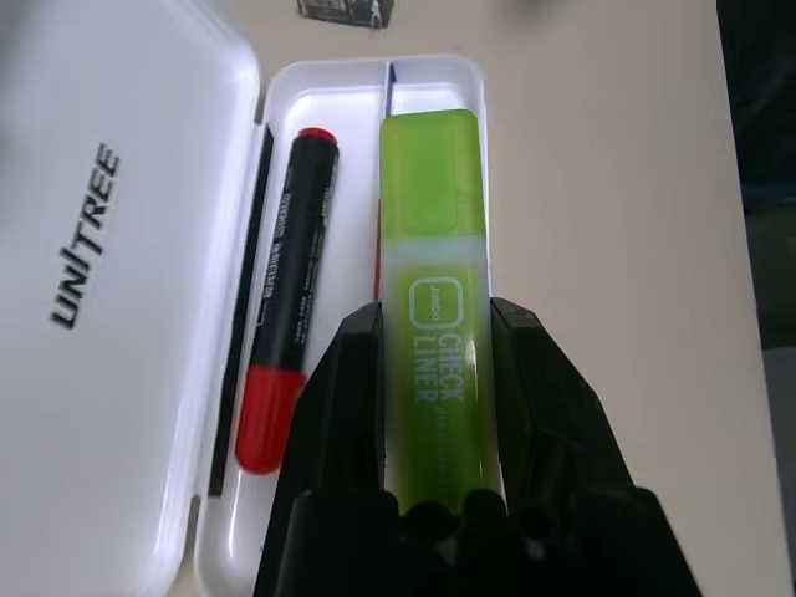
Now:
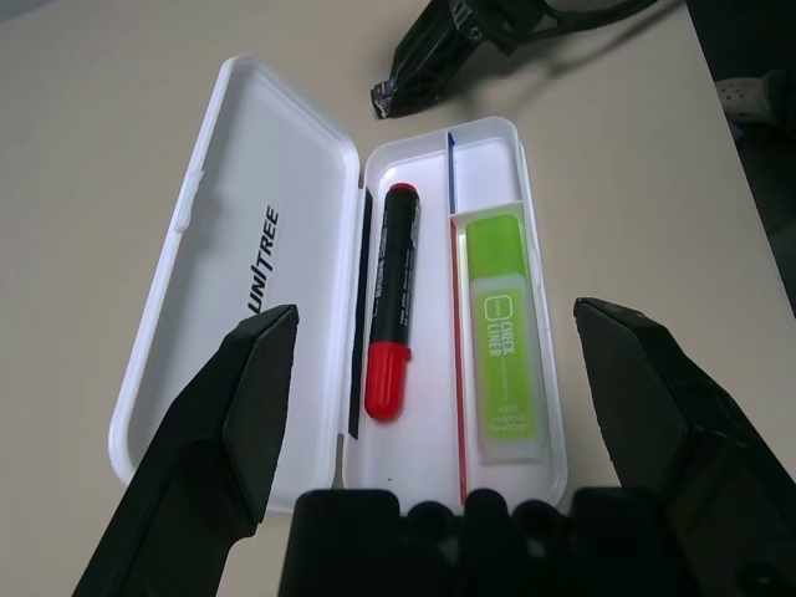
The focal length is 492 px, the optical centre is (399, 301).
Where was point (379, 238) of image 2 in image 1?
[278, 206]
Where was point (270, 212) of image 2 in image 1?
[104, 154]
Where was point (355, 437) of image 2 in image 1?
[217, 495]
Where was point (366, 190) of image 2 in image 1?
[265, 128]
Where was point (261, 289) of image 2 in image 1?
[79, 286]
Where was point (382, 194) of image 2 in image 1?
[288, 138]
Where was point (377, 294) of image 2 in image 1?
[266, 293]
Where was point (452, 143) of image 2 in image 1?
[393, 79]
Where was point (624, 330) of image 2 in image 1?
on the gripper
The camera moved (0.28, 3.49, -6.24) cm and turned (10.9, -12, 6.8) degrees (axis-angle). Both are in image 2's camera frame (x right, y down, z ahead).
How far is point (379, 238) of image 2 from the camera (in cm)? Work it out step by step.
Same point in image 1: (278, 206)
Lens distortion: small
Without the rotation = (278, 206) rotated by (-10.9, 12, -6.8) degrees = (380, 311)
Disparity in y = 311 - 238 = 73 px
Pixels from centre = 311 - 301 = 10 px
Depth = (focal length · move down - pixels from centre · move ahead) / disparity = (492 · 3.49 - 10 · (-6.24)) / 73 = (1717.08 - (-62.4)) / 73 = 1779.48 / 73 = 24.4 cm
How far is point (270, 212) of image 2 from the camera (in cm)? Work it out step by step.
Same point in image 1: (104, 154)
Lens distortion: small
Without the rotation = (104, 154) rotated by (-10.9, 12, -6.8) degrees = (228, 286)
Disparity in y = 286 - 212 = 74 px
Pixels from centre = 286 - 301 = -15 px
Depth = (focal length · move down - pixels from centre · move ahead) / disparity = (492 · 3.49 - (-15) · (-6.24)) / 74 = (1717.08 - 93.6) / 74 = 1623.48 / 74 = 21.9 cm
